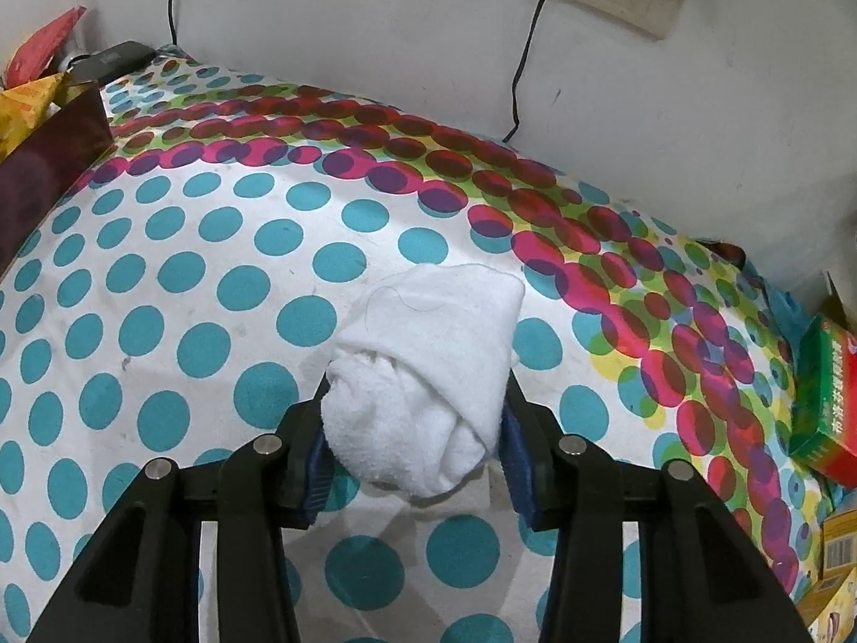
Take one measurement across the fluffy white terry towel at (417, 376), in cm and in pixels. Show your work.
True size: about 4.6 cm
Edge pixels: (329, 361), (505, 391)
Apparent size = sqrt((505 - 329)^2 + (391 - 361)^2) = 179 px
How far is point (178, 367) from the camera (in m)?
0.12
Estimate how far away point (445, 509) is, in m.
0.11
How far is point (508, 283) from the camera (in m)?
0.11
